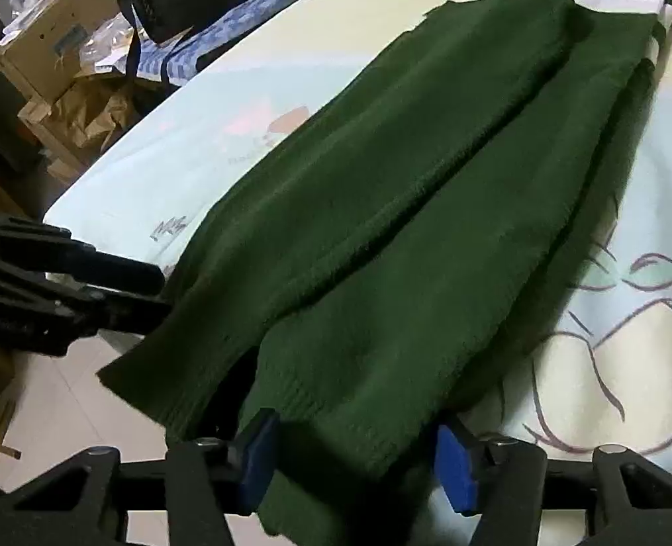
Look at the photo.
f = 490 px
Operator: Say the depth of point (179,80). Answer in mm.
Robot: 625
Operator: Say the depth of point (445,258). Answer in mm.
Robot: 171
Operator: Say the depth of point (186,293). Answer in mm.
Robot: 204
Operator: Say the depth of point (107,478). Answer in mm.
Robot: 71
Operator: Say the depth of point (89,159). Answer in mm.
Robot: 1182
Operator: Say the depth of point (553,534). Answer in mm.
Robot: 101
